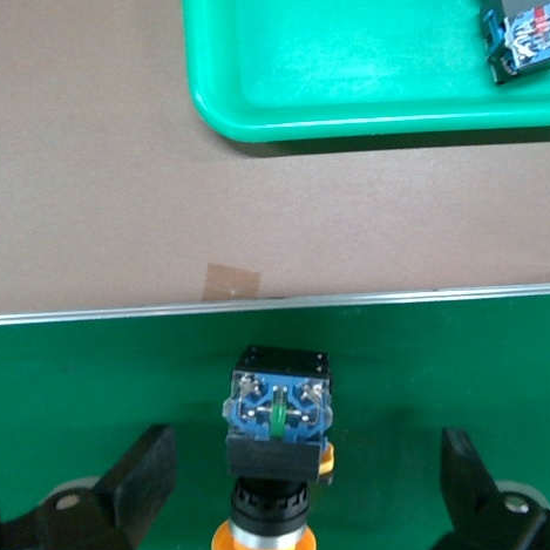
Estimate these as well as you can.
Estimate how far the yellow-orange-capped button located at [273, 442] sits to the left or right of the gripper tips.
1.0 cm to the left
